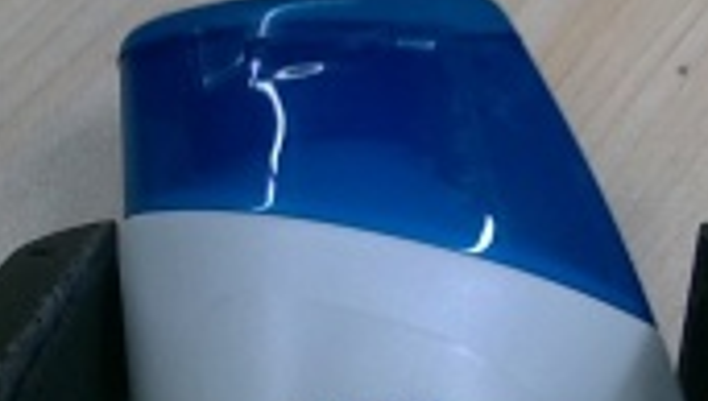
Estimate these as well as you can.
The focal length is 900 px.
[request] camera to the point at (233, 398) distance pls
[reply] around 3.1in
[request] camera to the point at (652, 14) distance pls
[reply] around 5.0in
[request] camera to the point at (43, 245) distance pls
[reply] around 3.3in
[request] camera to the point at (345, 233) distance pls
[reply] around 3.2in
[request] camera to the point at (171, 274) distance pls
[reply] around 3.1in
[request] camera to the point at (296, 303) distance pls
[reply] around 3.1in
